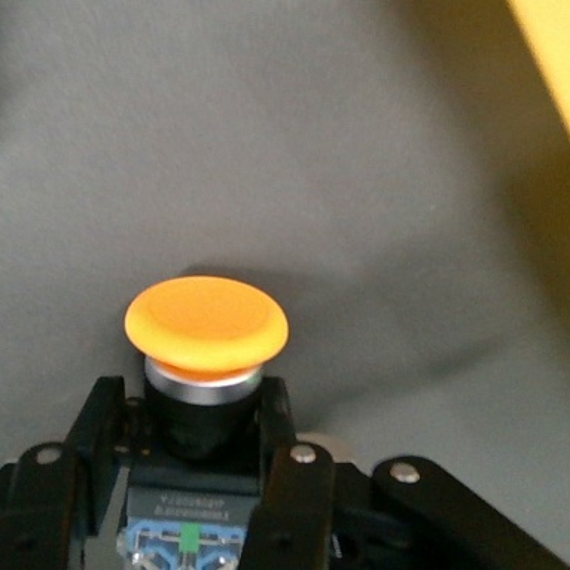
**Question:** In the real world, how wide is the yellow-capped button seen at [206, 328]?
**Answer:** Approximately 4.0 centimetres

